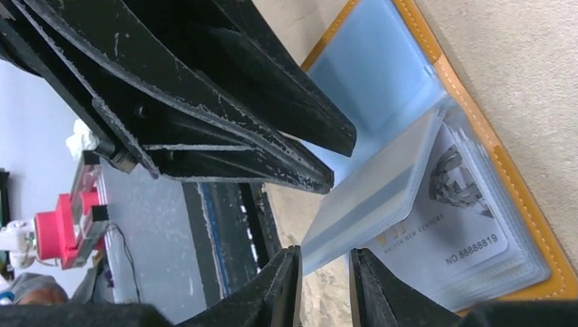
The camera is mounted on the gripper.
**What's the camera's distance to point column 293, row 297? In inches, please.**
4.9 in

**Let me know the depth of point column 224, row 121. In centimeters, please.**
15.3 cm

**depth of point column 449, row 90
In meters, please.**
0.158 m

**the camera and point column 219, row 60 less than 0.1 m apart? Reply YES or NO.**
NO

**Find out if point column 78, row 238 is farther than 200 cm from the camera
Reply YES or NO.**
NO

